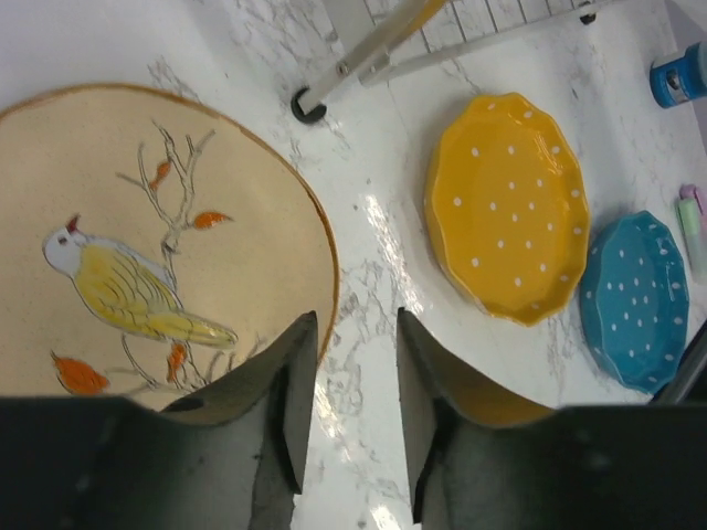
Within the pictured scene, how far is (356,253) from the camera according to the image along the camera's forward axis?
304mm

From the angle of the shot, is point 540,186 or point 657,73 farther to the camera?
point 657,73

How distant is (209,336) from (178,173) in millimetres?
90

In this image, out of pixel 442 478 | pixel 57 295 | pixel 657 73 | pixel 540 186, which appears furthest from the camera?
pixel 657 73

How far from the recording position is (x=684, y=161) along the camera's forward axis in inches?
22.98

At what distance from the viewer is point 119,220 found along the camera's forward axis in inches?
8.57

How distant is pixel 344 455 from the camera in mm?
290

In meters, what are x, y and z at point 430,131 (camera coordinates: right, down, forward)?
(0.056, -0.108, 0.346)

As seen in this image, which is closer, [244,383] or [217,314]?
[244,383]

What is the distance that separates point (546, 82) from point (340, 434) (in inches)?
15.14

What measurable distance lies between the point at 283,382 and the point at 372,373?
8.68 inches

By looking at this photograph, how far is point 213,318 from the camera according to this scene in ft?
0.789

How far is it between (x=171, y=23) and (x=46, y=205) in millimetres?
126

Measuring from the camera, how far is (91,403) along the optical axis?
0.034 meters

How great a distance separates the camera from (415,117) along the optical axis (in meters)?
0.339

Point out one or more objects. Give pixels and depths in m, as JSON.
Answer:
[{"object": "tan plate", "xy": [133, 243], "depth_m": 0.221}]

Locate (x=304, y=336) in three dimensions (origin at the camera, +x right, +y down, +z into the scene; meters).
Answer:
(-0.016, 0.020, 0.123)

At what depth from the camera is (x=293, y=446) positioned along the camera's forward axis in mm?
105
